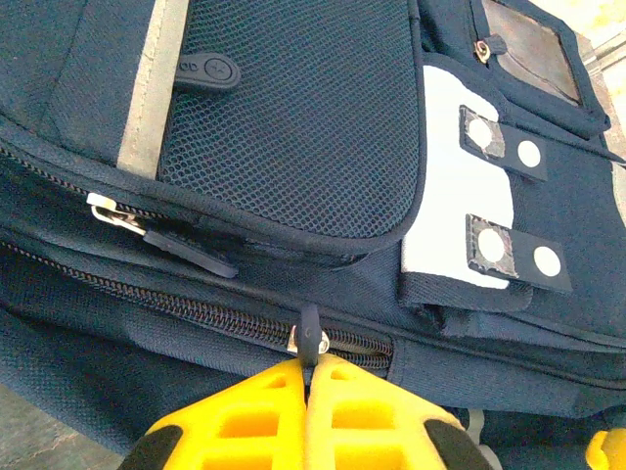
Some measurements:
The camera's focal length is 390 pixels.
(1) How far is pixel (50, 194) from where the picture was taken?
A: 7.3 inches
B: 4.0 inches
Solution: B
(2) Need to know if pixel (594, 362) is further from the camera than pixel (95, 128).
A: No
B: Yes
Solution: B
(3) quick check: pixel (406, 92) or pixel (160, 95) closer to cam?
A: pixel (160, 95)
B: pixel (406, 92)
Solution: A
(4) Straight-line distance, pixel (331, 54) to pixel (594, 362)?
A: 7.9 inches
B: 4.2 inches
Solution: A
(5) Tell me if pixel (331, 54) is beyond 4 inches from the camera.
A: No
B: Yes
Solution: B
